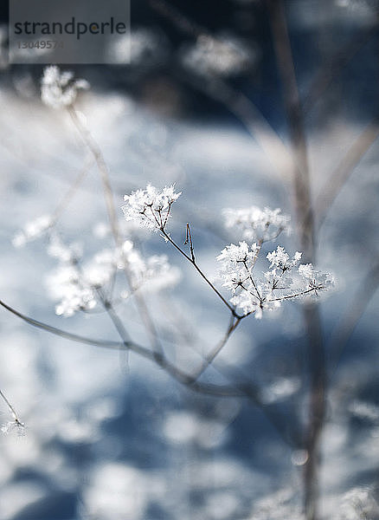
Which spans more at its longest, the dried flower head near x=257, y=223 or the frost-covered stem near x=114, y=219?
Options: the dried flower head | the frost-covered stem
the frost-covered stem
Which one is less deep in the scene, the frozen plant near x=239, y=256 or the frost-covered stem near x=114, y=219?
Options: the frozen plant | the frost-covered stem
the frozen plant
